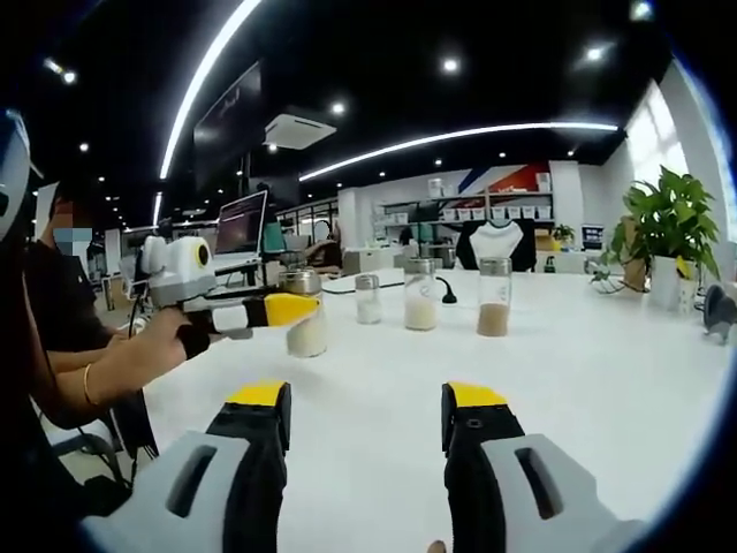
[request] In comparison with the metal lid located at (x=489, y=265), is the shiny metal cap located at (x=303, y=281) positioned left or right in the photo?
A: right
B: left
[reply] B
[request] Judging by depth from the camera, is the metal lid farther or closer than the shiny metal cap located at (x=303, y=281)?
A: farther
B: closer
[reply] A
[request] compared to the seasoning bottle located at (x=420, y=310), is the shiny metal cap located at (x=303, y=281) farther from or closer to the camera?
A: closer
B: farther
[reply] A
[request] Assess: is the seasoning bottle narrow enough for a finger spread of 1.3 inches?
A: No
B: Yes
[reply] A
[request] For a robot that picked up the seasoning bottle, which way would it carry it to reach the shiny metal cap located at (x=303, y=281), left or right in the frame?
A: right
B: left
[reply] B
